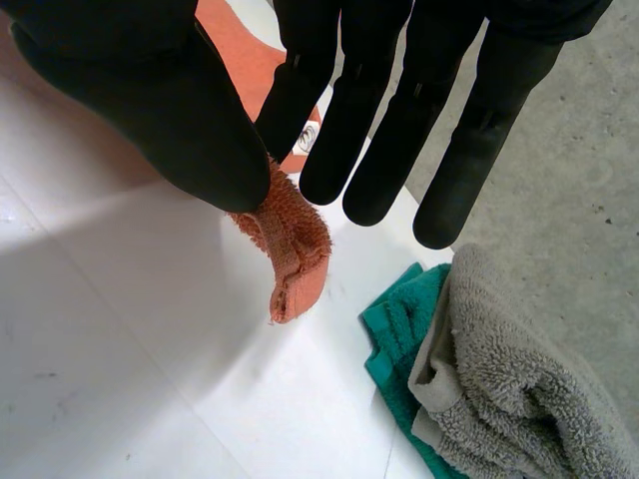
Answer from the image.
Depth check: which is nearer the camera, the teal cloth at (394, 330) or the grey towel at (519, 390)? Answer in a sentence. The grey towel is in front.
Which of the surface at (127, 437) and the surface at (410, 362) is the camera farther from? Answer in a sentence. The more distant is the surface at (410, 362).
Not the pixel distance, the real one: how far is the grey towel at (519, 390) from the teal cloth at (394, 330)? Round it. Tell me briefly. Somewhere around 10cm.
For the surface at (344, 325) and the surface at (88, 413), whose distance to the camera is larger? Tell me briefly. The surface at (344, 325), I'd say.
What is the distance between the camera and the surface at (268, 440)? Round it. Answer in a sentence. That's 19cm.
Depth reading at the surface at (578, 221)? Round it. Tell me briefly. Approximately 58cm.
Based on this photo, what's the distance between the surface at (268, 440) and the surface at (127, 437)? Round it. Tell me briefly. Estimated: 7cm.
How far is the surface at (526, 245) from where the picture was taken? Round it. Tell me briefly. Depth: 62cm.
